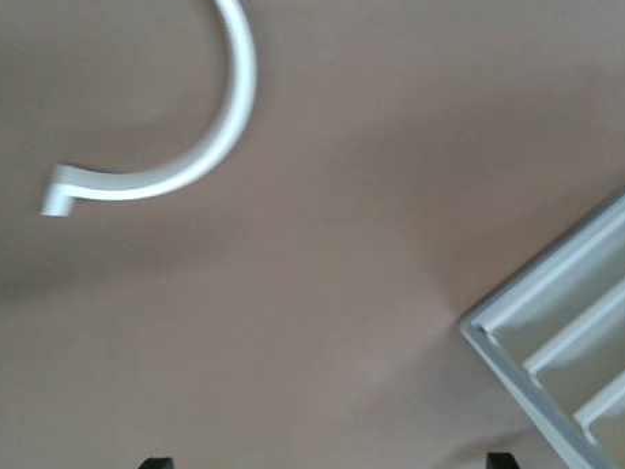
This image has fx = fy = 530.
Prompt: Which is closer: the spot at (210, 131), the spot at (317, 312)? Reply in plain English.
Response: The spot at (210, 131) is nearer the lens.

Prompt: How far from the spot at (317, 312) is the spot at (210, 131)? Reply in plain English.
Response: About 0.182m.

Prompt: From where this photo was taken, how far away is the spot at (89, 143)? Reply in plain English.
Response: Approximately 0.346m.

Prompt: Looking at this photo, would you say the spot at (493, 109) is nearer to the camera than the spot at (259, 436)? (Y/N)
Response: Y

